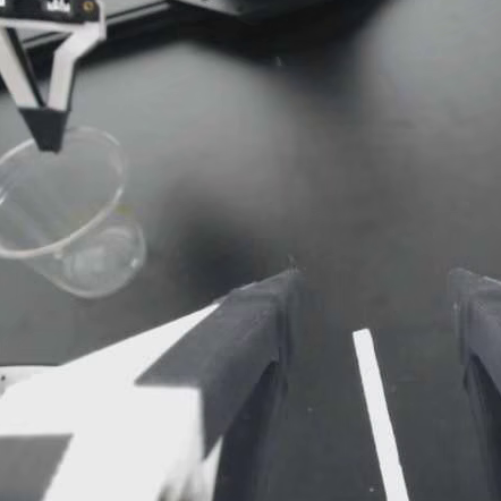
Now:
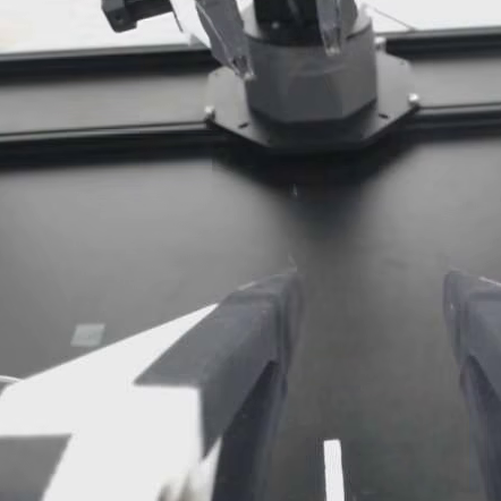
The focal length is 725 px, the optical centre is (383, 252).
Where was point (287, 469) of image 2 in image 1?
[317, 373]
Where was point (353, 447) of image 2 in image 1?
[383, 338]
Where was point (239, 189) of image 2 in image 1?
[219, 71]
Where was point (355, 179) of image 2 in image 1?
[343, 34]
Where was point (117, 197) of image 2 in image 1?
[91, 105]
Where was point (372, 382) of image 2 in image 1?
[394, 263]
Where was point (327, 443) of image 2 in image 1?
[355, 338]
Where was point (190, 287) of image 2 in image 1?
[185, 191]
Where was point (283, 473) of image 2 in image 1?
[314, 377]
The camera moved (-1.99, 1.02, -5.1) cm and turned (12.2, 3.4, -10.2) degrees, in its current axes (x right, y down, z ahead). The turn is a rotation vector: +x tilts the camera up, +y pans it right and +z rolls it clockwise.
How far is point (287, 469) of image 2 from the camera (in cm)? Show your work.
Match in image 1: (317, 373)
Lens distortion: small
Without the rotation = (317, 373) rotated by (-12.2, -3.4, 10.2) degrees = (232, 522)
Parallax in x = 232 - 287 = -55 px
Pixels from centre = 232 - 383 = -151 px
Depth = (focal length * move right - pixels from centre * move ahead) / parallax = (725 * (-1.99) - (-151) * (-5.1)) / (-55) = (-1442.75 - 770.1) / (-55) = -2212.85 / (-55) = 40.2 cm
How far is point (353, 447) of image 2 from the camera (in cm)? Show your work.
Match in image 1: (383, 338)
Lens distortion: small
Without the rotation = (383, 338) rotated by (-12.2, -3.4, 10.2) degrees = (309, 495)
Parallax in y = 495 - 447 = 48 px
Pixels from centre = 495 - 252 = 243 px
Depth = (focal length * move down - pixels from centre * move ahead) / parallax = (725 * 1.02 - 243 * (-5.1)) / 48 = (739.5 - (-1239.3)) / 48 = 1978.8 / 48 = 41.2 cm
